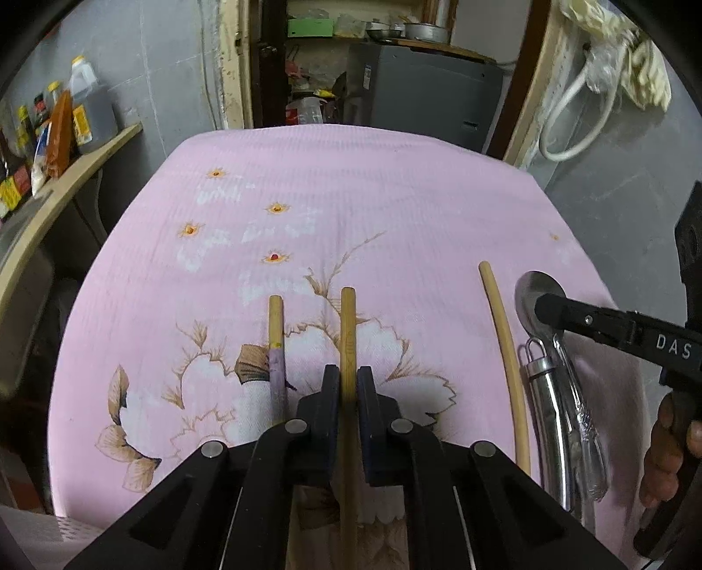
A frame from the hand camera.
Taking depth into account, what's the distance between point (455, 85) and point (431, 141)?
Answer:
73.6 cm
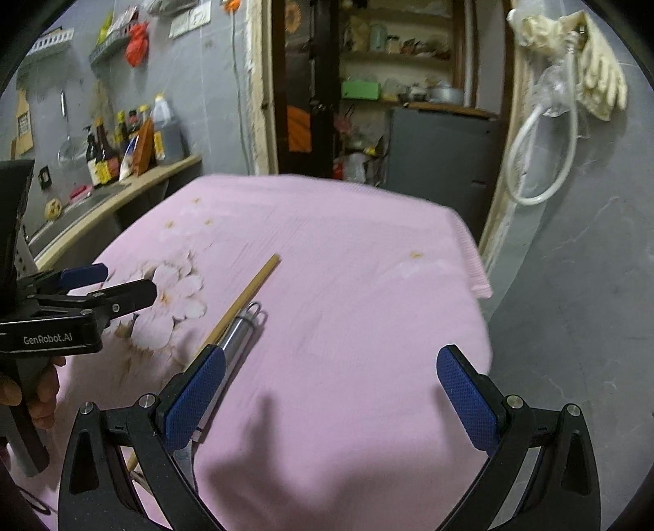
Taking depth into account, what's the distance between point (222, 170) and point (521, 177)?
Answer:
88.3 cm
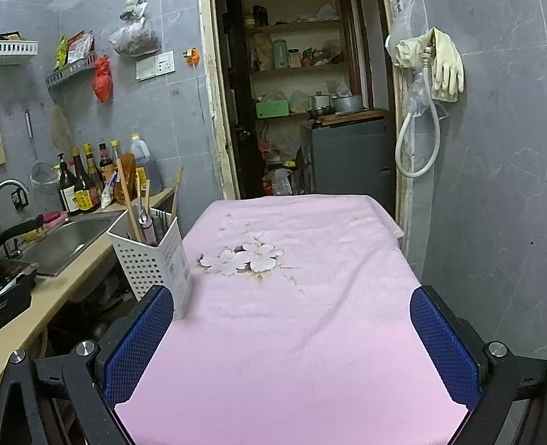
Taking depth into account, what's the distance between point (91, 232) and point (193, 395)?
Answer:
89.5 cm
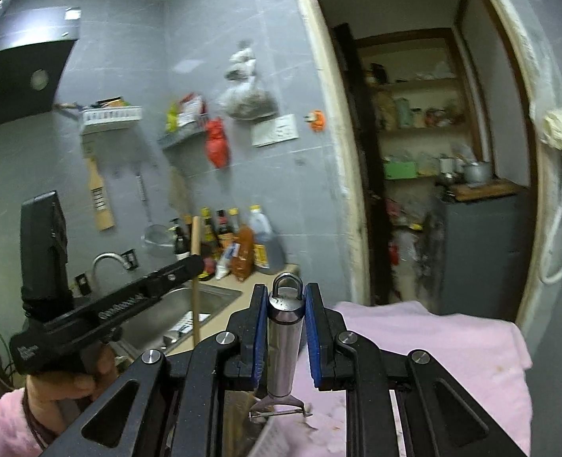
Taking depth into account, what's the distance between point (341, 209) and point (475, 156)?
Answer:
143.9 cm
